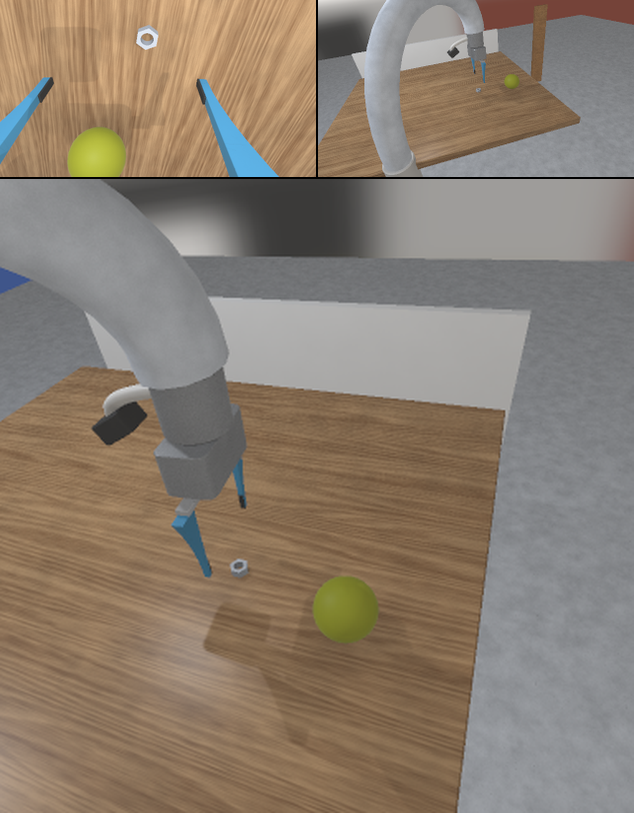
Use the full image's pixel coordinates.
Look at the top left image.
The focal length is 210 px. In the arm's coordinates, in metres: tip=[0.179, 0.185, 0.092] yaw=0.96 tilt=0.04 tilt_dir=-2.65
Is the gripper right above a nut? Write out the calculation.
Nut: at (150, 43)
Spot straight below the gripper: (133, 39)
Offset right in the picture ≈ 0.016 m
Offset up in the picture ≈ -0.001 m
Picture right, in the arm's axes = (cos(yaw), sin(yaw)) = (cos(0.96), sin(0.96)) = (0.574, 0.819)
Picture up, in the arm's axes = (-sin(yaw), cos(yaw)) = (-0.819, 0.574)
Move = offset right * picture right + offset up * picture up = 0.016 * (0.574, 0.819) + (-0.001) * (-0.819, 0.574) = (0.010, 0.013) m
Target = tip + move = (0.179, 0.185) + (0.010, 0.013) = (0.189, 0.198) m
Length of the move = sqrt(0.010^2 + 0.013^2) = 0.016 m
Lined up (within 0.02 m)? 0.016 < 0.02, so yes
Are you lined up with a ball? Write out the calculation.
Ball: at (97, 158)
Spot straight below the gripper: (133, 39)
Offset right in the picture ≈ -0.035 m
Offset up in the picture ≈ -0.110 m
Picture right, in the arm's axes = (cos(yaw), sin(yaw)) = (cos(0.96), sin(0.96)) = (0.574, 0.819)
Picture up, in the arm's axes = (-sin(yaw), cos(yaw)) = (-0.819, 0.574)
Move = offset right * picture right + offset up * picture up = -0.035 * (0.574, 0.819) + (-0.110) * (-0.819, 0.574) = (0.070, -0.092) m
Target = tip + move = (0.179, 0.185) + (0.070, -0.092) = (0.249, 0.093) m
Length of the move = sqrt(0.070^2 + (-0.092)^2) = 0.116 m
Lined up (within 0.02 m)? 0.116 >= 0.02, so no
